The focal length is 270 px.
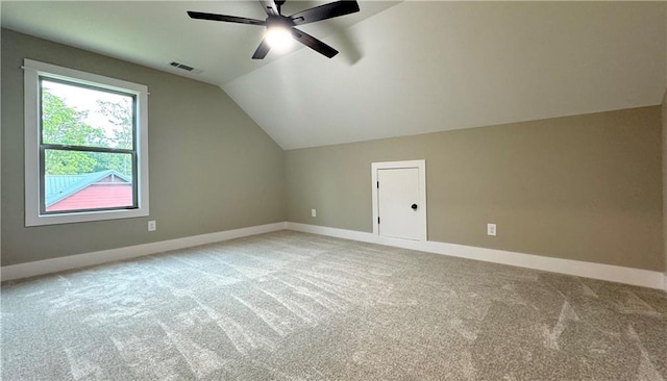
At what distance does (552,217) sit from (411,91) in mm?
1924

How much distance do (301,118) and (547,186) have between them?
126 inches

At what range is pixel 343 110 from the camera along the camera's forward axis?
367 cm

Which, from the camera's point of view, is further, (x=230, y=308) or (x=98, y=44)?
(x=98, y=44)

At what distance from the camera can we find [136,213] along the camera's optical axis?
3.38 metres

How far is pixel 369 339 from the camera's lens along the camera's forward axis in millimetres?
1562

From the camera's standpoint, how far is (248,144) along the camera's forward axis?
4570 millimetres

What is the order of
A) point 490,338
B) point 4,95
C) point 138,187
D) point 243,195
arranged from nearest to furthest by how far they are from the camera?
point 490,338 → point 4,95 → point 138,187 → point 243,195

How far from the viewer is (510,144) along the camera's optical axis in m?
2.85

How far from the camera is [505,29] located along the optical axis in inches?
84.6

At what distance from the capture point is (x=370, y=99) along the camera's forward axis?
333 centimetres

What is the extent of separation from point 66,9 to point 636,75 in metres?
4.71

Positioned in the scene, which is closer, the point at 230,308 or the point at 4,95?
the point at 230,308

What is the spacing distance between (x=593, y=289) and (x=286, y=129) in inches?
165

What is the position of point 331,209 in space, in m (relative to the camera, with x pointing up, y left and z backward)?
(-0.32, 0.03, -4.46)

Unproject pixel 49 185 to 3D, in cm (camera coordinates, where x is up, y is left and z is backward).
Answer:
(5, 301, -285)

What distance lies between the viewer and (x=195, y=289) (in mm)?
2314

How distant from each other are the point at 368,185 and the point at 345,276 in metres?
1.74

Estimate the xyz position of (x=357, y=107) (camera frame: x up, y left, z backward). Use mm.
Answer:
(1088, -322, -3521)

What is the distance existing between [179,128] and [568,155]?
459 cm

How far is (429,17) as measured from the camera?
7.45 feet

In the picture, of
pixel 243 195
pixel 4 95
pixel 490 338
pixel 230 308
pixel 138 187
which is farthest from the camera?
pixel 243 195

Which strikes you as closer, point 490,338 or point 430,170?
point 490,338
